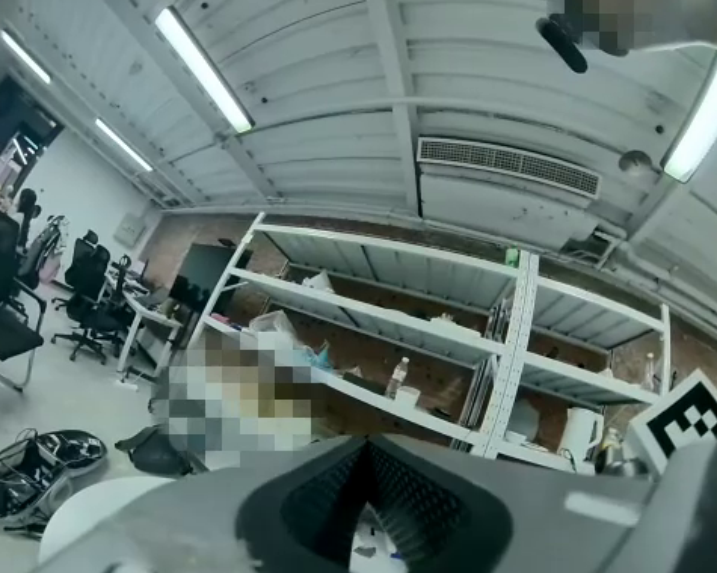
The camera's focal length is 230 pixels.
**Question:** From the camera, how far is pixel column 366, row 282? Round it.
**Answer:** The camera is 6 ft from pixel column 366, row 282.

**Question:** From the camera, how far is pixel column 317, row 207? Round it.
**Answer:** The camera is 8 ft from pixel column 317, row 207.

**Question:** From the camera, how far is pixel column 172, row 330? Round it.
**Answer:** The camera is 7 ft from pixel column 172, row 330.

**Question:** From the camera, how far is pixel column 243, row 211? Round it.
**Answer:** The camera is 10 ft from pixel column 243, row 211.

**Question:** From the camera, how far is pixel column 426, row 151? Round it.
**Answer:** The camera is 5 ft from pixel column 426, row 151.

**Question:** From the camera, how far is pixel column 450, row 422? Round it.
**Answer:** The camera is 3 ft from pixel column 450, row 422.

